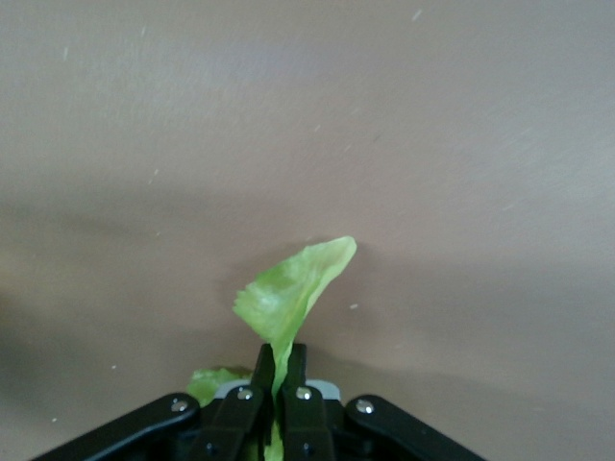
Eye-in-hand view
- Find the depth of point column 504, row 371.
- 15.9 cm
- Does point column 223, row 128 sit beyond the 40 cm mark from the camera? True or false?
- false
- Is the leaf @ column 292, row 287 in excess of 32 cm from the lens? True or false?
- false
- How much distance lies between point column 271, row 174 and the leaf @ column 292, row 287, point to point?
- 4.8 cm
